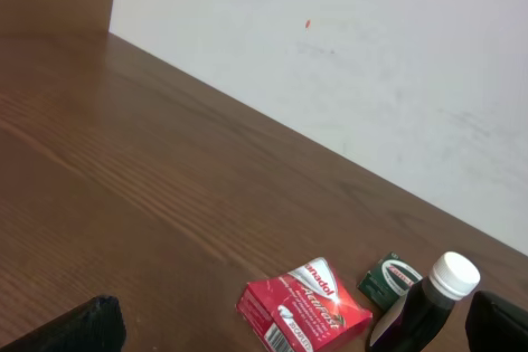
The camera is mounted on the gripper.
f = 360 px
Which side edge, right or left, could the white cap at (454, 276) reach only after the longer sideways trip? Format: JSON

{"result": "left"}

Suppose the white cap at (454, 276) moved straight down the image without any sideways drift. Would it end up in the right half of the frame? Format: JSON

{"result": "yes"}

